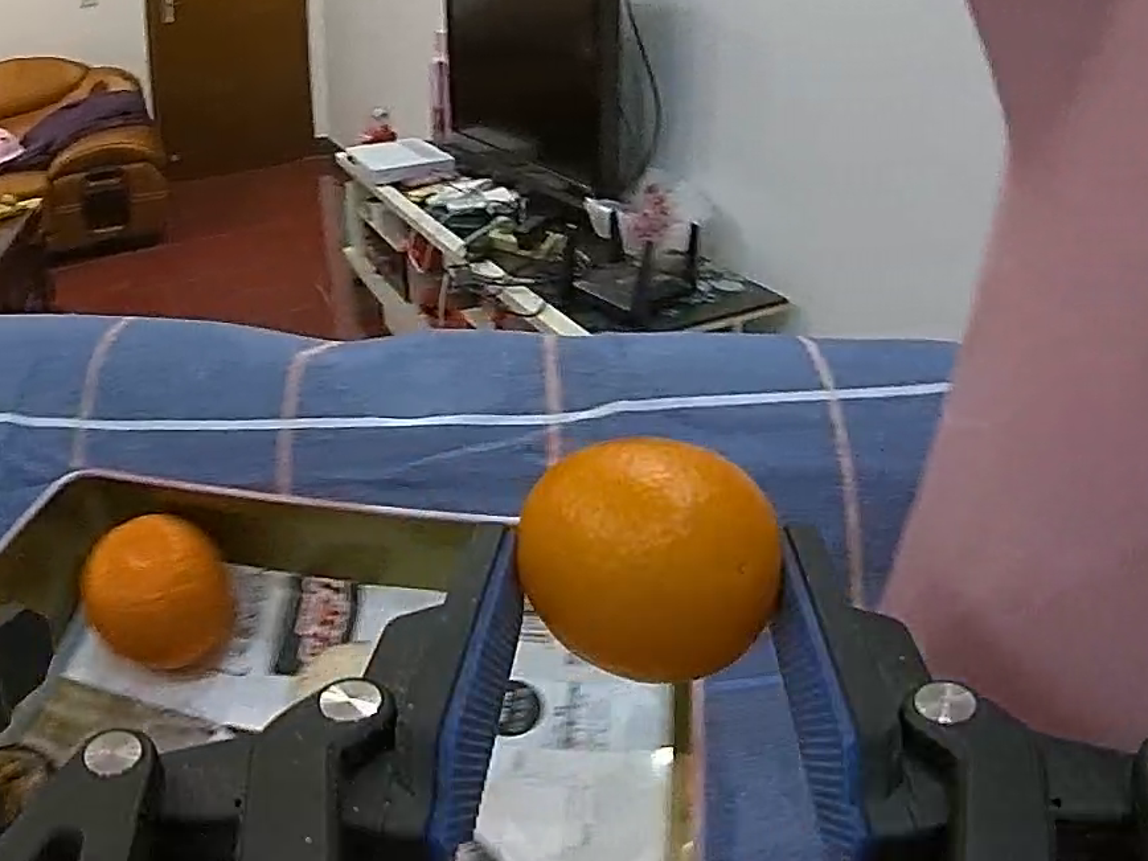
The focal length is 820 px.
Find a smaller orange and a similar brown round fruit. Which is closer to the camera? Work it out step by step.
Smaller orange: at (155, 586), depth ≈ 18.9 cm
Similar brown round fruit: at (647, 545), depth ≈ 10.2 cm
Compare the depths: 10.2 < 18.9
Closer to the camera: similar brown round fruit
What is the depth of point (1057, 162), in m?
0.101
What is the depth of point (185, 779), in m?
0.064
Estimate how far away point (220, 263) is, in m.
2.773
